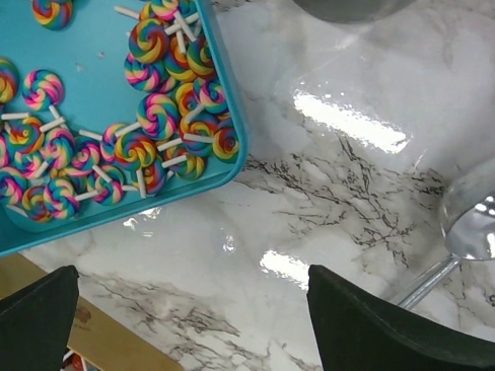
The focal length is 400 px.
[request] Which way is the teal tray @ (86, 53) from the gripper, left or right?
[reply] left
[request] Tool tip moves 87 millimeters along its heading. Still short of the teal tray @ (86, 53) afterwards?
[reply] Yes.
